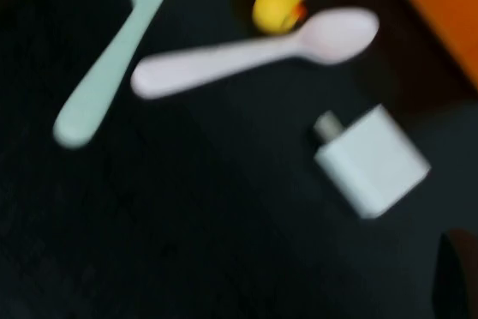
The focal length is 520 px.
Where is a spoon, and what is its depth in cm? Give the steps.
Pixel: (333, 35)
Opposite edges: (131, 87), (377, 25)
Apparent size = sqrt((377 - 131)**2 + (87 - 25)**2) = 254 px
Real size ~ 17.5 cm
Distance from the camera = focal length * real size / apparent size = 520 * 17.5 / 254 = 35.8 cm
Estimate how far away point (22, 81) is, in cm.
30.8
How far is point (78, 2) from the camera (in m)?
0.325
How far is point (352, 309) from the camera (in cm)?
33.4
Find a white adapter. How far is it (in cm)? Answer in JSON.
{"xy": [375, 165], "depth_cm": 32.7}
